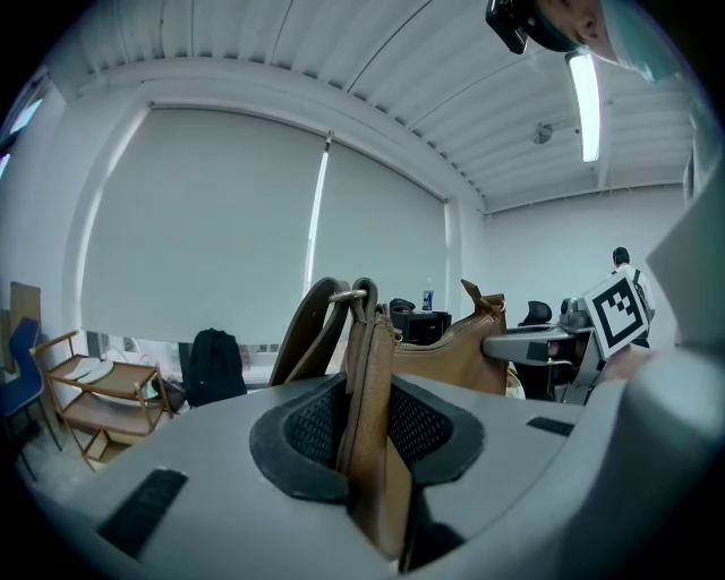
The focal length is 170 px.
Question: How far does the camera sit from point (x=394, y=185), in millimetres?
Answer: About 1740 mm.

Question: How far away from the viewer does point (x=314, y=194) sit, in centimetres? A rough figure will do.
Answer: About 125 cm.

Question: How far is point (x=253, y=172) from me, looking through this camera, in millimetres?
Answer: About 977 mm.

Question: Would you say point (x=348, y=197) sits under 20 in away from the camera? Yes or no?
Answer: No.

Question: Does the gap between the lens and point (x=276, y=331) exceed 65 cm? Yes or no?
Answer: Yes.

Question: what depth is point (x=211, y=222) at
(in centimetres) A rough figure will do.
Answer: About 85 cm.

